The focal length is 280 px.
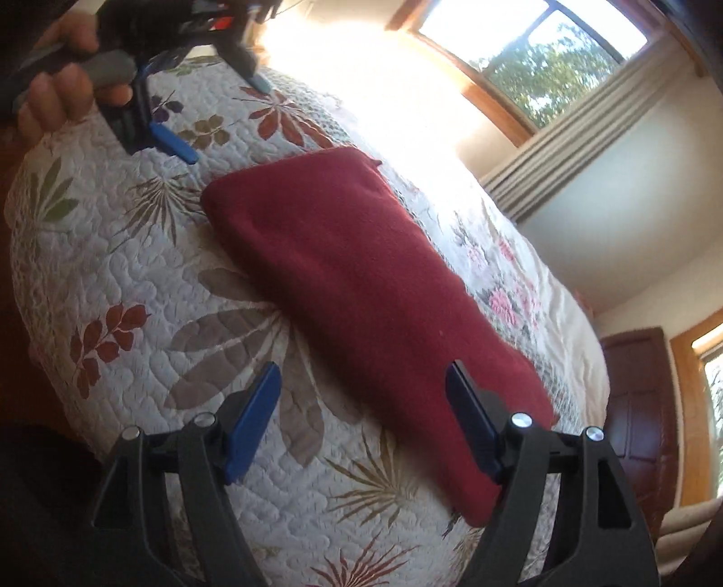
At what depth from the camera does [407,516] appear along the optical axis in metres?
0.178

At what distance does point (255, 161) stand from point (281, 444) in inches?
11.27

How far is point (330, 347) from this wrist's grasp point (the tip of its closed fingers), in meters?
0.080

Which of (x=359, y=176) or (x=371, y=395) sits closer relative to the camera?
(x=371, y=395)

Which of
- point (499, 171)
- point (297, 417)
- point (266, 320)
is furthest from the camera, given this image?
point (499, 171)

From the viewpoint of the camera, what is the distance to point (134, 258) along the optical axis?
17.3cm

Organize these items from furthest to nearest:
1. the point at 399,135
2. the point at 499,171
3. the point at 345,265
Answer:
the point at 499,171
the point at 399,135
the point at 345,265

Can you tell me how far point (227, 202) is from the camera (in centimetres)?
21.3

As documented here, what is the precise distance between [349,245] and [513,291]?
76.6 cm

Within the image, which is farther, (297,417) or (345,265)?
(345,265)

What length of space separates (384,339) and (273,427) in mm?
105

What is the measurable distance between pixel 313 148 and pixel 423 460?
37.0 cm

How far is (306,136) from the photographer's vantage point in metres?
0.323

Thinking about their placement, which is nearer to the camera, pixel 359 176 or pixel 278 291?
pixel 278 291

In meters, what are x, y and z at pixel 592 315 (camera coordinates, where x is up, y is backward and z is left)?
(-0.141, -1.476, -1.630)

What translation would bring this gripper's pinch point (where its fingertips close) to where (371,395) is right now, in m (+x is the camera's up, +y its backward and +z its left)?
(-0.039, -0.074, -0.005)

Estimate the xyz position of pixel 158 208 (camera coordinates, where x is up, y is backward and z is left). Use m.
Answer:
(0.082, -0.199, 0.192)

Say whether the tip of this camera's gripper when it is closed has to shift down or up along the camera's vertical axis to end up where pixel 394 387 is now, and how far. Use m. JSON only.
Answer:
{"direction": "down", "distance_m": 0.033}

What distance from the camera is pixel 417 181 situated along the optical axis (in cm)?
88.0

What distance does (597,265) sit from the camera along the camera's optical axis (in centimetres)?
140.2

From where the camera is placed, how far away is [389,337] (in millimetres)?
215

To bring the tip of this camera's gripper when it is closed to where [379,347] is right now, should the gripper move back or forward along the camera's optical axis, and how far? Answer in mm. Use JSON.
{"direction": "forward", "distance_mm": 80}

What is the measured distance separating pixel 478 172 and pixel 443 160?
765mm

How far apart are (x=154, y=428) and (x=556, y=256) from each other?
210.3 cm

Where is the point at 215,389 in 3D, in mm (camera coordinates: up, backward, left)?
(-63, -159, 99)

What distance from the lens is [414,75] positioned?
1.512 metres

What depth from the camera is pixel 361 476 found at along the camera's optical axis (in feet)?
0.570
